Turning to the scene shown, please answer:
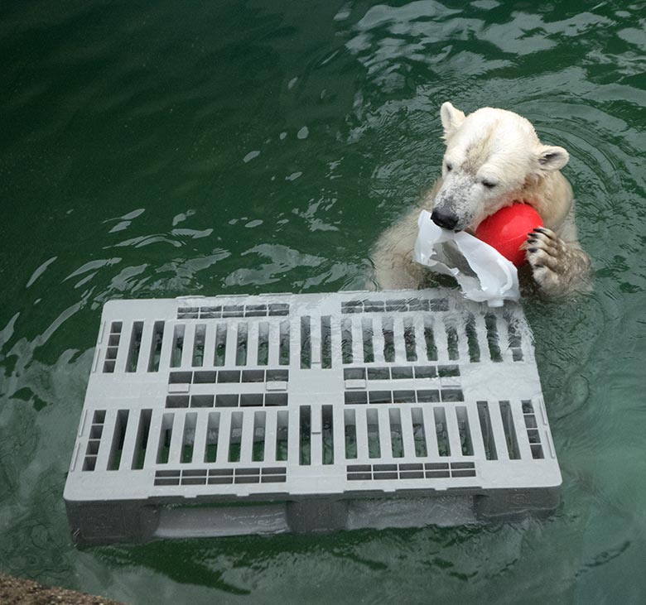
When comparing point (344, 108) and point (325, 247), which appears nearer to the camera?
point (325, 247)

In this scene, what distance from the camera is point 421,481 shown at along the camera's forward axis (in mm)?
2732

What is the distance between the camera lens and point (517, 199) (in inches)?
136

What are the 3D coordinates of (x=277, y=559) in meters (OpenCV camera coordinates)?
(-0.16, 0.90, 2.82)

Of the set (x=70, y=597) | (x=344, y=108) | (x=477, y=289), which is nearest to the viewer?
(x=70, y=597)

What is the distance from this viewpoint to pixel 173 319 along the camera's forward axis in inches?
131

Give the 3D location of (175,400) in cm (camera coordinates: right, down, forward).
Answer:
(-56, 38, 305)

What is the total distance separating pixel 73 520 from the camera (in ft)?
9.14

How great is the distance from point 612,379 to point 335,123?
2.22m

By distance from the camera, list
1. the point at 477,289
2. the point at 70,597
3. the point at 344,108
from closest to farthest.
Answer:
1. the point at 70,597
2. the point at 477,289
3. the point at 344,108

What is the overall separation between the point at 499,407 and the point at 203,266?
1.62 meters

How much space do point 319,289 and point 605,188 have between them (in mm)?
1625

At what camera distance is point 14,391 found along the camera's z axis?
11.1 ft

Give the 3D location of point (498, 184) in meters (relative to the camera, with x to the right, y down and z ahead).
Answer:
(0.72, -0.48, 3.30)

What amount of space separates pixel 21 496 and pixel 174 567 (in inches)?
26.8

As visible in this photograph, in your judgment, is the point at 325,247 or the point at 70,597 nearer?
the point at 70,597

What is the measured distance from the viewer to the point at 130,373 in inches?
122

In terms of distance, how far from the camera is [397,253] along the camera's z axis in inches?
150

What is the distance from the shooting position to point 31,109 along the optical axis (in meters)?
4.91

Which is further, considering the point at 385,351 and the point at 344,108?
the point at 344,108

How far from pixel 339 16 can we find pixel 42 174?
89.5 inches

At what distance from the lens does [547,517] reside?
285 centimetres

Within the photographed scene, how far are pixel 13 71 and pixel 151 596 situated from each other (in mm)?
3714
